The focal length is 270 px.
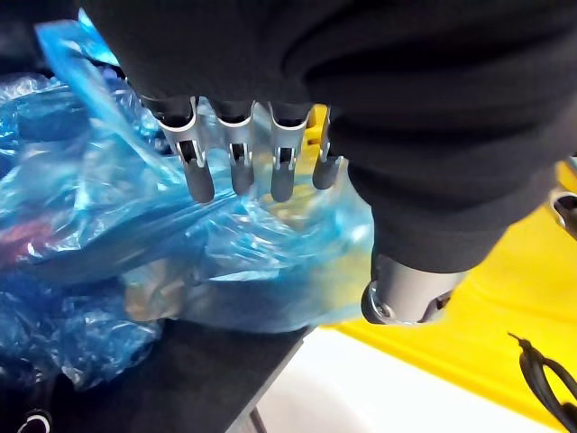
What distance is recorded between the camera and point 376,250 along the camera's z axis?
112 mm

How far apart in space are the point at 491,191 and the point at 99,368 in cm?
32.8

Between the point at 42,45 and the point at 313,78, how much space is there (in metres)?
0.208

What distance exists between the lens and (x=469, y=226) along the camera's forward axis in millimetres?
73

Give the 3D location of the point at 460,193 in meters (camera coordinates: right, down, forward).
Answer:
(0.039, -0.008, 0.065)

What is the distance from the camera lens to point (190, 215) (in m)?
0.205

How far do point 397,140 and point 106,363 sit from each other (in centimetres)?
31.5

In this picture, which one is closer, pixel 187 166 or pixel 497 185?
pixel 497 185

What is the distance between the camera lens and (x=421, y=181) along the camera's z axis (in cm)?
6.6

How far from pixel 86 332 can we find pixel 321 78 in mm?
302

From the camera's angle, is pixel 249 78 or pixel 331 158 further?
pixel 331 158

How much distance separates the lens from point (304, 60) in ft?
0.212

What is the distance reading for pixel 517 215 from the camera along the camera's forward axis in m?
0.072

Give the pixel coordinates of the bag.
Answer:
(136, 226)

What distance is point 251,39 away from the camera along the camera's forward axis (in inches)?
2.50

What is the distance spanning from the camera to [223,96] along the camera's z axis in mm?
83

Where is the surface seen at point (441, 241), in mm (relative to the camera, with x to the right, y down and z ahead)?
(44, 5, 83)

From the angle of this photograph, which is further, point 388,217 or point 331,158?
point 331,158
